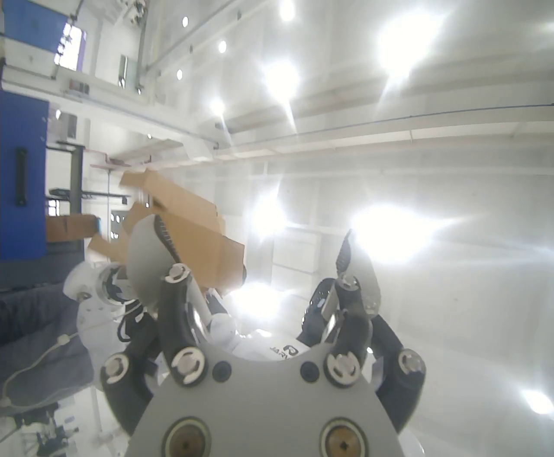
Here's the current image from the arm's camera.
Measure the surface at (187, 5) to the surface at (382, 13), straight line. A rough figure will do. about 4.2 metres
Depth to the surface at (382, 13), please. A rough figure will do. about 3.0 metres
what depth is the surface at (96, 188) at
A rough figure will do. about 6.3 metres
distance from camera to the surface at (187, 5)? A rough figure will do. about 4.3 metres
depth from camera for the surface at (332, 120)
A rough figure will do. about 4.2 metres
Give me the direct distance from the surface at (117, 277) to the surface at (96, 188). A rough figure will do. about 8.1 metres
